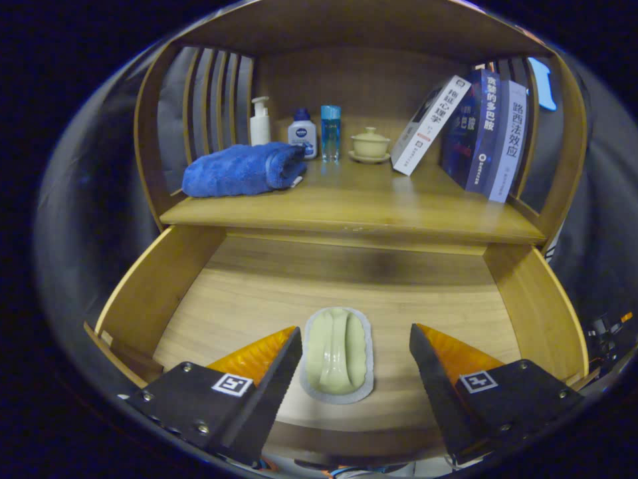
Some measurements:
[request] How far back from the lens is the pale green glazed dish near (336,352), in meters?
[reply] Around 0.176 m
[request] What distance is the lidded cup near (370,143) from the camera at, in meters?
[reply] Around 0.374 m
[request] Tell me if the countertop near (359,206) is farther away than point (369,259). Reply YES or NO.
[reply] NO
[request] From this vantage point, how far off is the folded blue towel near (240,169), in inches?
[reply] Around 10.4 in
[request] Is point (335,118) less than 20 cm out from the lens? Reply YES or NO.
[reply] NO
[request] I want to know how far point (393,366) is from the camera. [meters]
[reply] Around 0.187 m
